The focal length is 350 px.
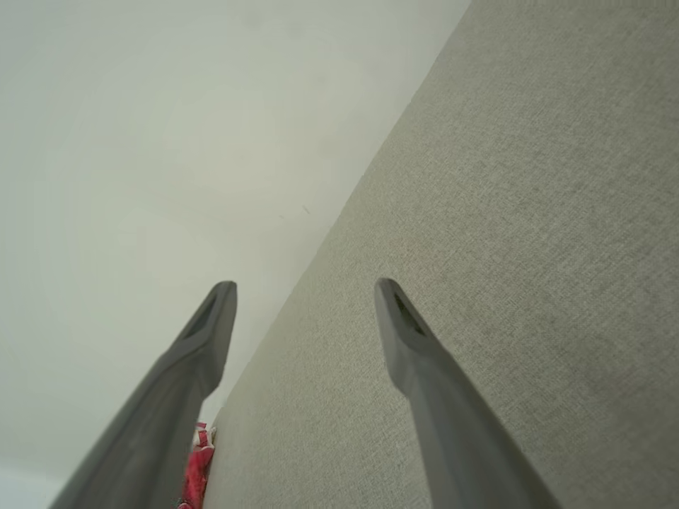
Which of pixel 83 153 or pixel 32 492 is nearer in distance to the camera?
pixel 83 153

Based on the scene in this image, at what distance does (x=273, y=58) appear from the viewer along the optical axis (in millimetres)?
530

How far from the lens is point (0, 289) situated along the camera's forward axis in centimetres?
65.5

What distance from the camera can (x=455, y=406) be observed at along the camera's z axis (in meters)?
0.067

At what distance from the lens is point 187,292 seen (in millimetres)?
705

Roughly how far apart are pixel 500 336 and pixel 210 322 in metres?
0.146

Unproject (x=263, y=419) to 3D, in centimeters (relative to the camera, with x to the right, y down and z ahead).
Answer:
(-8.8, 19.2, 38.4)

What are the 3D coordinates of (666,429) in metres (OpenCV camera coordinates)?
(0.109, 0.058, 0.111)

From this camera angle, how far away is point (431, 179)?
0.912 ft

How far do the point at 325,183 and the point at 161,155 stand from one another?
0.281 m

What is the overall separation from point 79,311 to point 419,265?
774 millimetres

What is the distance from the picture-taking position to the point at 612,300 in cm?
14.1

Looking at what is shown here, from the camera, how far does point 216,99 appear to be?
546 millimetres

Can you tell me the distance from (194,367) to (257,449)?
1.154 ft

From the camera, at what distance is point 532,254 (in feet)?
0.584

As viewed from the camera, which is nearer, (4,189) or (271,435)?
(271,435)

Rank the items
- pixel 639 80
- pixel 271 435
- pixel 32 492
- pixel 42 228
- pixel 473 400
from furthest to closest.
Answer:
1. pixel 32 492
2. pixel 42 228
3. pixel 271 435
4. pixel 639 80
5. pixel 473 400

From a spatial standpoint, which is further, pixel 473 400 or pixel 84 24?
pixel 84 24

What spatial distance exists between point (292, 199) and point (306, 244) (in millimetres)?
94

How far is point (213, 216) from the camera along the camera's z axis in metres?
0.634

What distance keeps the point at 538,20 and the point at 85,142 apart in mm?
631

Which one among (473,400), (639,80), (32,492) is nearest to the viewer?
(473,400)

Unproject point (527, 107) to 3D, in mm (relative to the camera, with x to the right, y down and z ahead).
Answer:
(114, -89, 221)
